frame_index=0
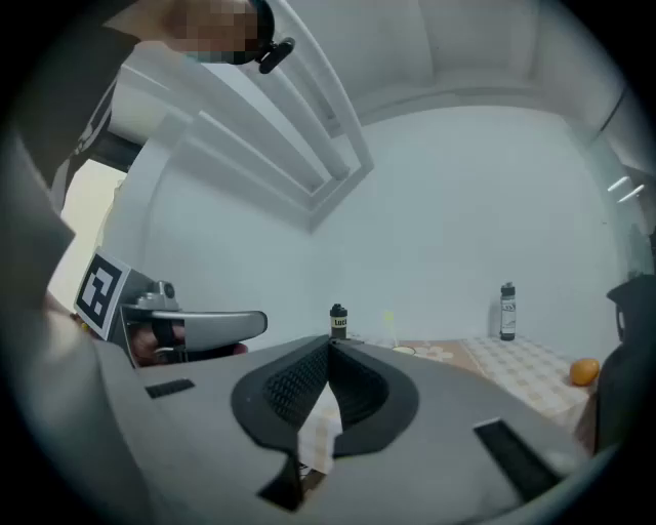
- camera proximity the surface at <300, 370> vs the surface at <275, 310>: surface at <300, 370>
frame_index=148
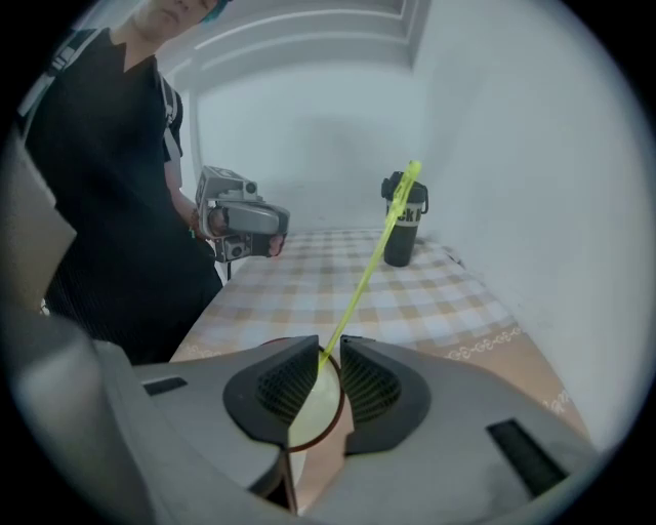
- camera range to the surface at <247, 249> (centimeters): 24
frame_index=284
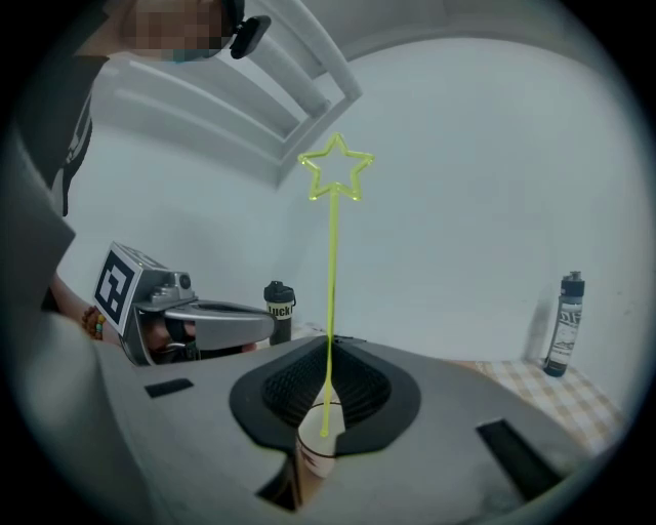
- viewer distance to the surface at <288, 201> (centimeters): 75
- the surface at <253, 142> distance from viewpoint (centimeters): 67
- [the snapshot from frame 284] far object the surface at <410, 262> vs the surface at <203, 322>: surface at <410, 262>
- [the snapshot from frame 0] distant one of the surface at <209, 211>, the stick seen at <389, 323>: stick seen at <389, 323>
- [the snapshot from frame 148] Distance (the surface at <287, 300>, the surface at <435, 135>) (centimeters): 66
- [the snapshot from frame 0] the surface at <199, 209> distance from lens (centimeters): 50
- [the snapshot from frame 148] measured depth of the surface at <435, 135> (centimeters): 37
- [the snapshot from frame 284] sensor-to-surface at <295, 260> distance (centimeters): 69
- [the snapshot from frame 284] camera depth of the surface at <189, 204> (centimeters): 46
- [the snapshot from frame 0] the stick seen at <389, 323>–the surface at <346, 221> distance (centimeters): 69
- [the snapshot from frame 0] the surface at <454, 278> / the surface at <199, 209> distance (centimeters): 122
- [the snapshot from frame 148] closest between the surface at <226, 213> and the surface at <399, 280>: surface at <226, 213>
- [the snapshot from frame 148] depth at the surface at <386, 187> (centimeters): 30
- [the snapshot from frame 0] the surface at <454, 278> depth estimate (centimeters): 66
